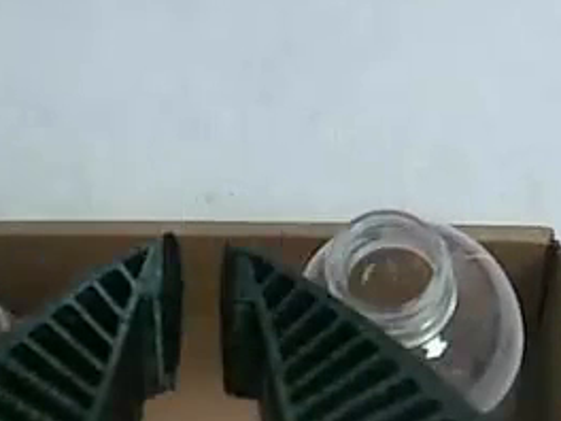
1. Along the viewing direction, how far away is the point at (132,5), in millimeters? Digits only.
373
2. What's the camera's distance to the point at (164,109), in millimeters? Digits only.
347
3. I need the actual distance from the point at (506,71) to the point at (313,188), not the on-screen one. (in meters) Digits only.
0.080
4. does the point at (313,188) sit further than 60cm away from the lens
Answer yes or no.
no
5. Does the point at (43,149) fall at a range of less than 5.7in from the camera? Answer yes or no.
no
